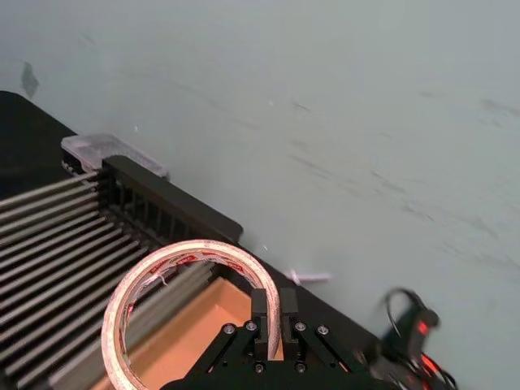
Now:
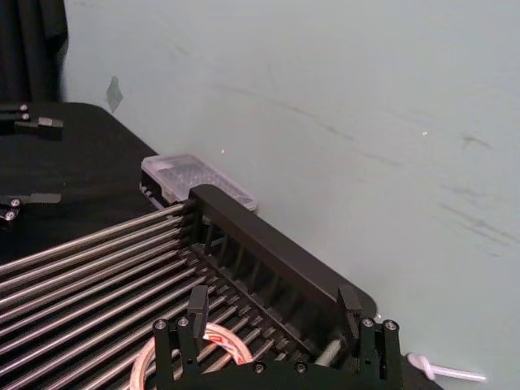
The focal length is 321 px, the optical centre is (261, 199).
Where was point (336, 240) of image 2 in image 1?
[228, 192]
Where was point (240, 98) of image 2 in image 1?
[143, 82]
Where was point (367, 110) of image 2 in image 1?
[234, 88]
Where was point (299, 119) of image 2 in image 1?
[189, 98]
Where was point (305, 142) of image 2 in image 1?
[196, 116]
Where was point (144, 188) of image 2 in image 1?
[66, 165]
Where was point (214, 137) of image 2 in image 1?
[127, 117]
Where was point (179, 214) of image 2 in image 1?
[94, 179]
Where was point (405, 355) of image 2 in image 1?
[282, 271]
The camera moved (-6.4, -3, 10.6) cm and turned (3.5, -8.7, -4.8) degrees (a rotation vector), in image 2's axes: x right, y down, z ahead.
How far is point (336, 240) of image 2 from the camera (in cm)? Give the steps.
In image 1: (228, 192)
Lens distortion: small
With the camera's turn undone = (228, 192) rotated by (-3.5, 8.7, 4.8) degrees = (277, 211)
Disparity in x = 277 − 336 = -59 px
Pixels from centre = 277 − 261 = 16 px
Depth = (focal length × move right − pixels from centre × move ahead) / disparity = (321 × (-6.4) − 16 × 10.6) / (-59) = (-2054.4 − 169.6) / (-59) = -2224 / (-59) = 37.7 cm
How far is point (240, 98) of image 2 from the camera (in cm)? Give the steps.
In image 1: (143, 82)
Lens distortion: small
With the camera's turn undone = (143, 82) rotated by (-3.5, 8.7, 4.8) degrees = (206, 101)
Disparity in x = 206 − 240 = -34 px
Pixels from centre = 206 − 261 = -55 px
Depth = (focal length × move right − pixels from centre × move ahead) / disparity = (321 × (-6.4) − (-55) × 10.6) / (-34) = (-2054.4 − (-583)) / (-34) = -1471.4 / (-34) = 43.3 cm
